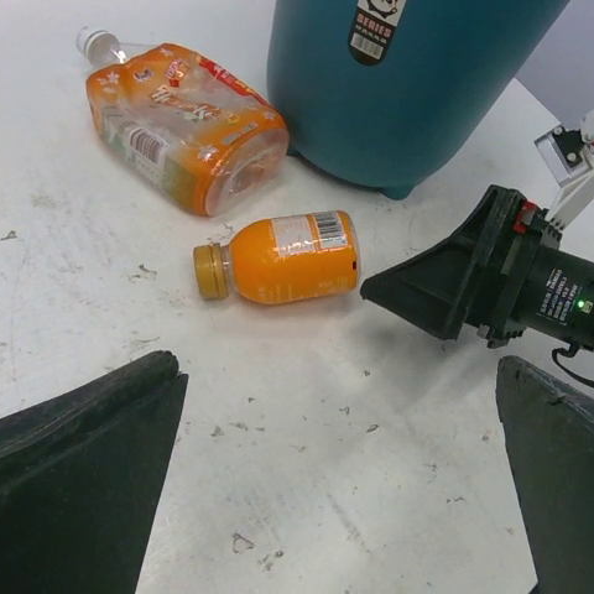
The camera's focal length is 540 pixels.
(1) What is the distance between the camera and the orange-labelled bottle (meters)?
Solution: About 0.378 meters.
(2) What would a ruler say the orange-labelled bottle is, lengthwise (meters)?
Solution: About 0.119 meters.
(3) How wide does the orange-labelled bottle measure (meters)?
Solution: About 0.060 meters.
